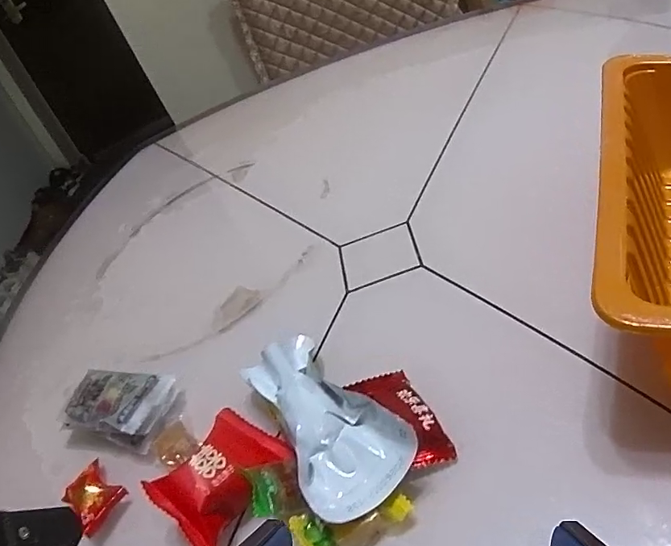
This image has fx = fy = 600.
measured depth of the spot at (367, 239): 376 mm
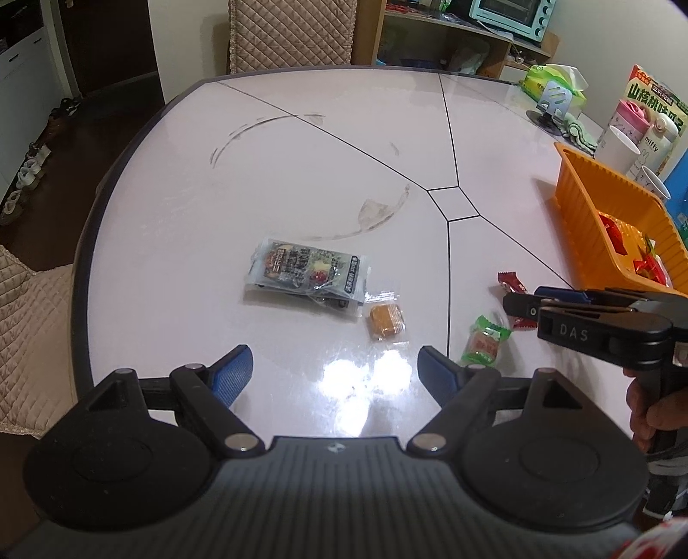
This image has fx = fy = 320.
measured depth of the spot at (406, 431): 192 mm
